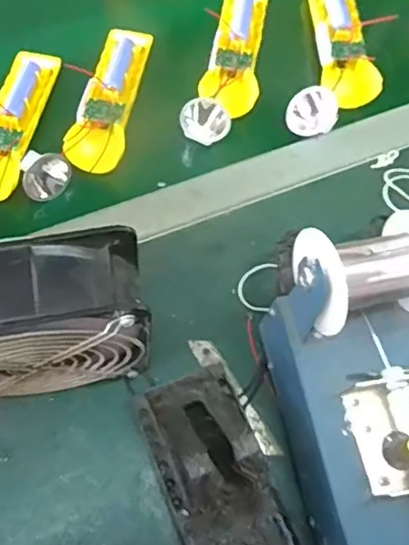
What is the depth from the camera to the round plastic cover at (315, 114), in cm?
51.9
